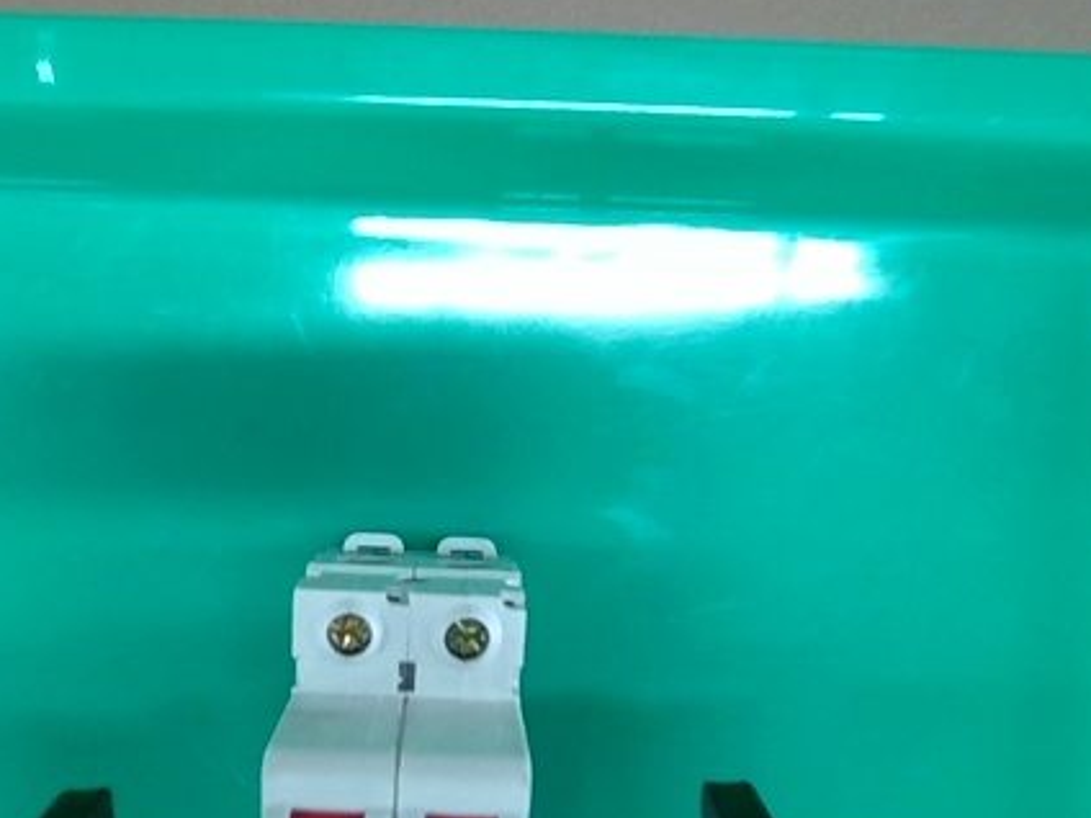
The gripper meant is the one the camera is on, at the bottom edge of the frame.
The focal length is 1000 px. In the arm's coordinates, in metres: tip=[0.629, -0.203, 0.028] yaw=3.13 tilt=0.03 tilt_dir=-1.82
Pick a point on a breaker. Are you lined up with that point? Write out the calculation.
Breaker: pixel (397, 765)
Where the gripper would land: (409, 803)
Error right in the picture ~ 0.000 m
Error up in the picture ~ 0.015 m
Picture right, in the arm's axes = (cos(yaw), sin(yaw)) = (cos(3.13), sin(3.13)) = (-1.000, 0.012)
Picture up, in the arm's axes = (-sin(yaw), cos(yaw)) = (-0.012, -1.000)
Move = error right * picture right + error up * picture up = 0.000 * (-1.000, 0.012) + 0.015 * (-0.012, -1.000) = (0.000, -0.015) m
Goal = tip + move = (0.629, -0.203) + (0.000, -0.015) = (0.629, -0.218) m
Distance to move = sqrt(0.000**2 + (-0.015)**2) = 0.015 m
Lined up (within 0.02 m)? 0.015 < 0.02, so yes
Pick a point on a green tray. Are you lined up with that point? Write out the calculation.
Green tray: pixel (855, 379)
Where the gripper would land: (409, 803)
Error right in the picture ~ 0.086 m
Error up in the picture ~ 0.068 m
Picture right, in the arm's axes = (cos(yaw), sin(yaw)) = (cos(3.13), sin(3.13)) = (-1.000, 0.012)
Picture up, in the arm's axes = (-sin(yaw), cos(yaw)) = (-0.012, -1.000)
Move = error right * picture right + error up * picture up = 0.086 * (-1.000, 0.012) + 0.068 * (-0.012, -1.000) = (-0.087, -0.067) m
Goal = tip + move = (0.629, -0.203) + (-0.087, -0.067) = (0.542, -0.270) m
Distance to move = sqrt((-0.087)**2 + (-0.067)**2) = 0.110 m
Lined up (within 0.02 m)? 0.110 >= 0.02, so no
